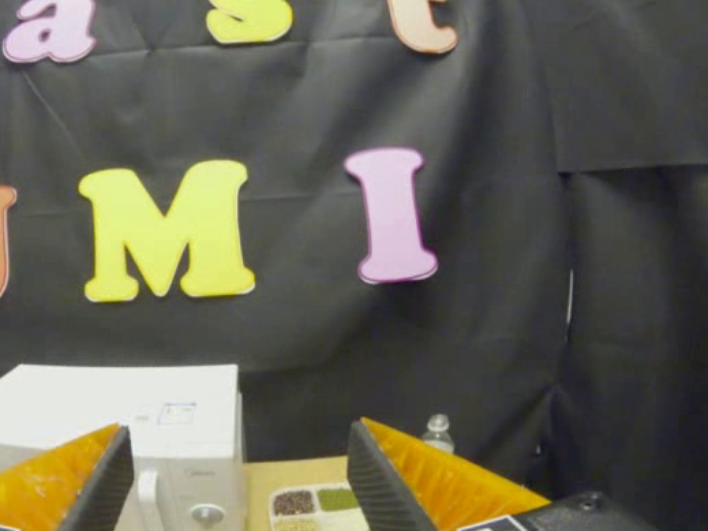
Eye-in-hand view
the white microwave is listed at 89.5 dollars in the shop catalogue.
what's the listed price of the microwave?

it's listed at 89.5 dollars.

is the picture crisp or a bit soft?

a bit soft and blurry

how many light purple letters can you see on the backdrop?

there are two light purple letters.

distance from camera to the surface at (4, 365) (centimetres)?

Roughly 72.5 cm

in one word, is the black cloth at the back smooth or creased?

creased

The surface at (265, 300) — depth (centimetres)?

Roughly 87.3 cm

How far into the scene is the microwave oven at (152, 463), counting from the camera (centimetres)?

Roughly 41.2 cm

